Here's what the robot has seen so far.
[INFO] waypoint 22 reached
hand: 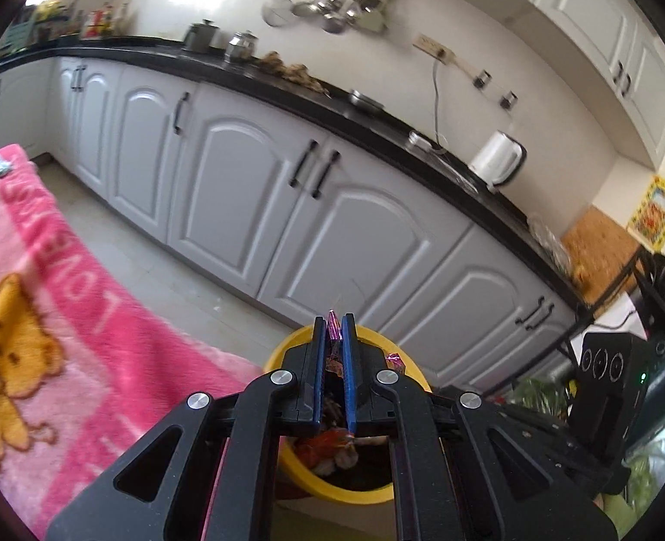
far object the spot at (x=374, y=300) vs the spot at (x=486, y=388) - the spot at (x=486, y=388)
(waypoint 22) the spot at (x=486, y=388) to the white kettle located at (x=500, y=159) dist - 90.5 cm
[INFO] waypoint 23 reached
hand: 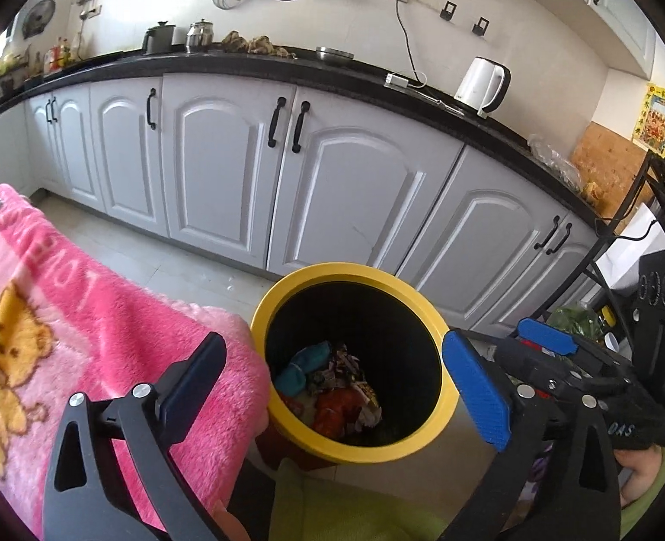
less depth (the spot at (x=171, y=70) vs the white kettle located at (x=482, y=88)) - the spot at (x=171, y=70)
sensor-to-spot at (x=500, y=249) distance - 65.4 cm
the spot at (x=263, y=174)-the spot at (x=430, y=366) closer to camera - the spot at (x=430, y=366)
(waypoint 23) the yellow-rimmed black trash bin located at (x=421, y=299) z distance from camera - 38.1 cm
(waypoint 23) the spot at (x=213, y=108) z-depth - 52.1 cm
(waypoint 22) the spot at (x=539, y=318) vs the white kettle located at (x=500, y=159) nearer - the spot at (x=539, y=318)
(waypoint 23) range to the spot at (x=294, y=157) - 59.1 cm
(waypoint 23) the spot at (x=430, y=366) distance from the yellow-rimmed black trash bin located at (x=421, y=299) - 9.9 cm
